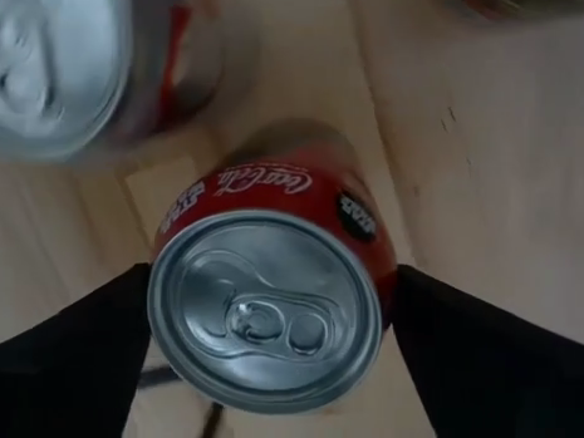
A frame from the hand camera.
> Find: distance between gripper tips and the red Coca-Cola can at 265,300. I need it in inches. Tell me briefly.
The red Coca-Cola can at 265,300 sits 0.8 in from the gripper's fingertips.
